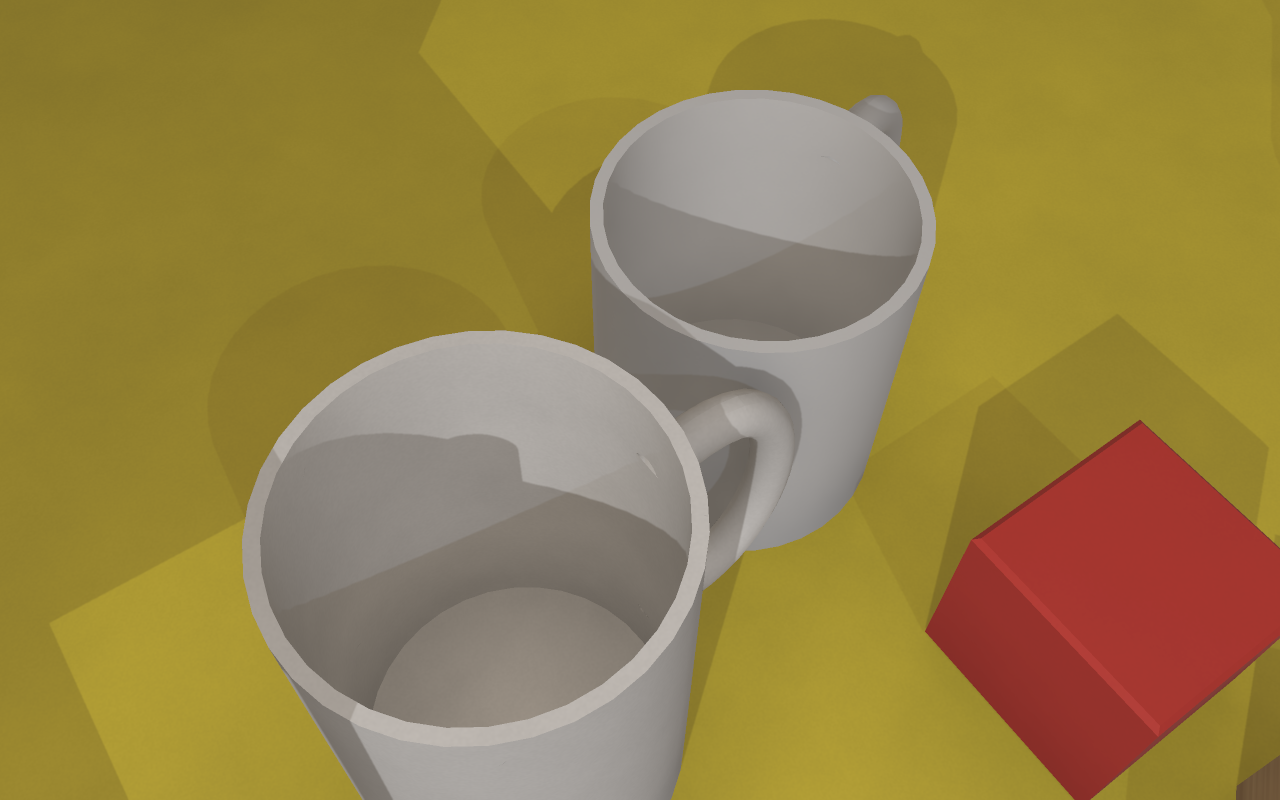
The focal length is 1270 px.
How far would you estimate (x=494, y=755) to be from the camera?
0.656ft

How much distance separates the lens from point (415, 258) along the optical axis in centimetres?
39.1

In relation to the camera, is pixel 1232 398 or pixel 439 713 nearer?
pixel 439 713

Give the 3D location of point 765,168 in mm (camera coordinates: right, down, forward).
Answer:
(32, -58, 321)

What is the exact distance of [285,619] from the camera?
0.735 ft

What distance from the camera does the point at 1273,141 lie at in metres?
0.422

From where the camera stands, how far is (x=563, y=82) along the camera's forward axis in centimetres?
43.4

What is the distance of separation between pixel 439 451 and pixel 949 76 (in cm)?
25.8

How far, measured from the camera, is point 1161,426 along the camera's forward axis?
0.361 m

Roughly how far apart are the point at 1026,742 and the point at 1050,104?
22.5cm

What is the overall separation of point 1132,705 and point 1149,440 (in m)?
0.065

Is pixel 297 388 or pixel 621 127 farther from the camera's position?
pixel 621 127

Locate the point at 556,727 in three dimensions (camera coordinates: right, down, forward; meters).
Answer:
(-0.013, 0.051, 0.197)

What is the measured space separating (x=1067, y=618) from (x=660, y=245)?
0.139 meters

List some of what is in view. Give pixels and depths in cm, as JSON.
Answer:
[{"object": "mug", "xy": [500, 566], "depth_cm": 31.6}]

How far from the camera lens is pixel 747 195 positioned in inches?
12.98

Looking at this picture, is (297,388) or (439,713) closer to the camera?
(439,713)

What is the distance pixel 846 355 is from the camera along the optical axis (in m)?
0.269
